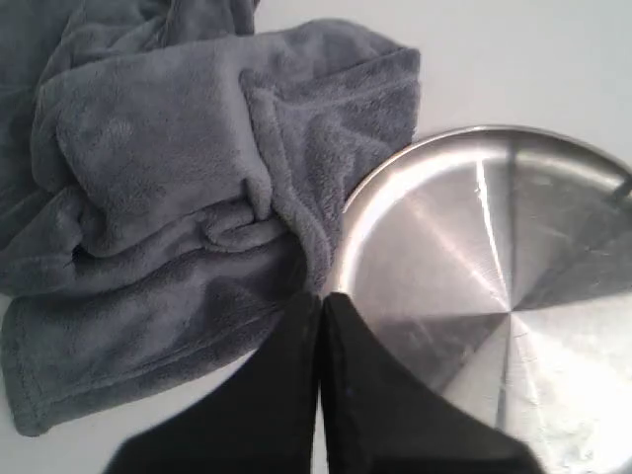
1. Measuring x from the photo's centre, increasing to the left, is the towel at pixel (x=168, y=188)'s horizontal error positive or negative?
Positive
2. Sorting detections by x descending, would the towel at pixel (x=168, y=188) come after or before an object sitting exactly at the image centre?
After
